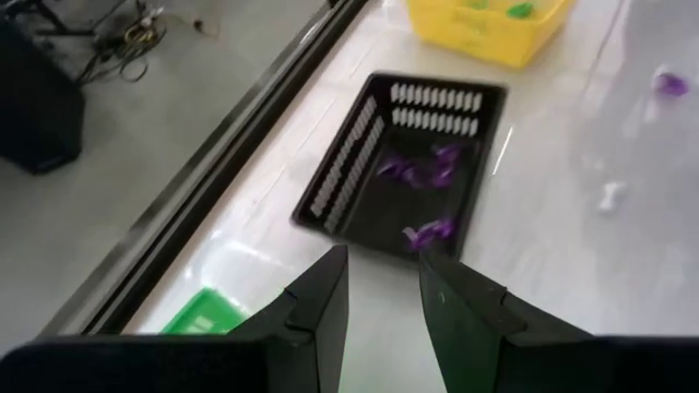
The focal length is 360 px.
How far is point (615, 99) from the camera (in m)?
0.298
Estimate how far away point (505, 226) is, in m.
0.259
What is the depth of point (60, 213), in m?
1.676
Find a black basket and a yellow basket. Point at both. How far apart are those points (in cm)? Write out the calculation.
Black basket: pixel (413, 114), depth ≈ 31.0 cm
Yellow basket: pixel (500, 38), depth ≈ 32.4 cm
Difference in the image plane ≈ 11.1 cm
Depth difference = 32.4 - 31.0 = 1.4 cm
Straight-line distance = √(difference in the image plane² + depth difference²) = √(11.1² + 1.4²) = 11.2 cm
